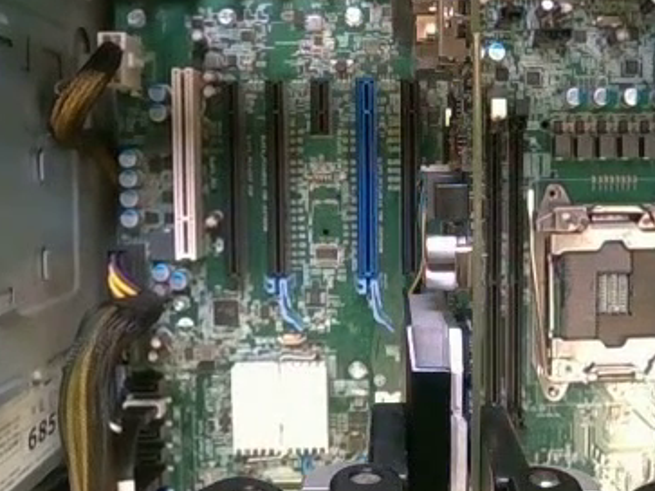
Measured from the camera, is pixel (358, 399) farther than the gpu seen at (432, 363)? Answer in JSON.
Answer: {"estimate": true}
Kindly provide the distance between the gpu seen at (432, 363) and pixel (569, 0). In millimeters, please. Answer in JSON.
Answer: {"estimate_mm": 232}
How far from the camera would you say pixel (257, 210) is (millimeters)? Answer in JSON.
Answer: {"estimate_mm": 333}
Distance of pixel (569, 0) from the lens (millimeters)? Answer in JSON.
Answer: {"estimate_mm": 311}
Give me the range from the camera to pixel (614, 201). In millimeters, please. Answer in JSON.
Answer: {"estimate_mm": 321}
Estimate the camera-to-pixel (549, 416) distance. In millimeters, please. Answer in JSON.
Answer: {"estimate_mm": 335}
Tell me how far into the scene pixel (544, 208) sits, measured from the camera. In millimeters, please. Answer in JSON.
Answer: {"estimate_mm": 322}
